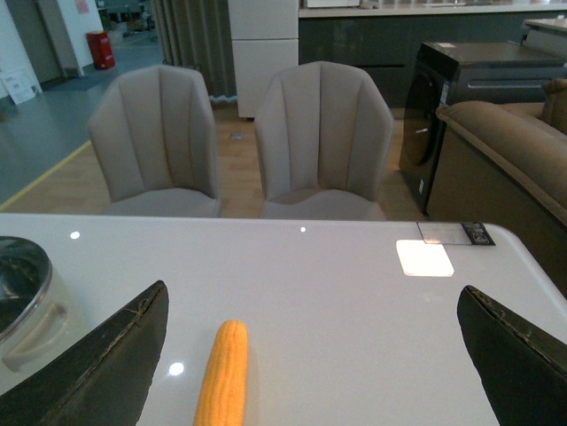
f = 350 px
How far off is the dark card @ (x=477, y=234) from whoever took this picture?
The depth is 68.8 centimeters.

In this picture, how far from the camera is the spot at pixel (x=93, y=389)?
6.6 centimeters, roughly.

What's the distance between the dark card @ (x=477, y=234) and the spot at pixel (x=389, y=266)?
Estimated: 21.0 centimeters.

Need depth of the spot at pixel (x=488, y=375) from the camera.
I'd say 8.5 centimeters.

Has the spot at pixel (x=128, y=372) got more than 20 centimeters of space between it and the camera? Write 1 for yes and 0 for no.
0

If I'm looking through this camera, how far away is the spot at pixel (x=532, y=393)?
It's 7.4 centimeters away.

